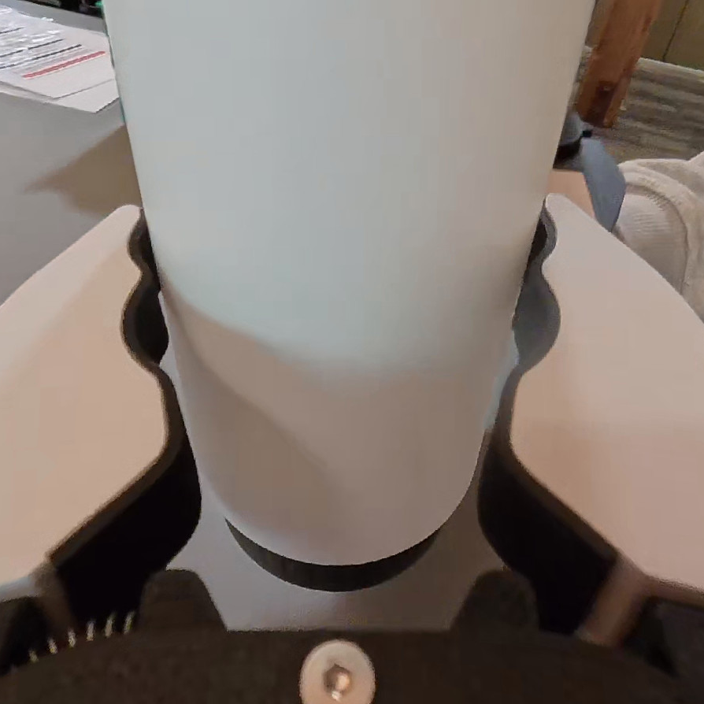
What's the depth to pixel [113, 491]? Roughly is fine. ~7 centimetres
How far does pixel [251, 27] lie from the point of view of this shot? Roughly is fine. ~7 centimetres
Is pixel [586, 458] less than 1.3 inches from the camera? No
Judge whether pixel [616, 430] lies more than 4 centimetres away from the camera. Yes
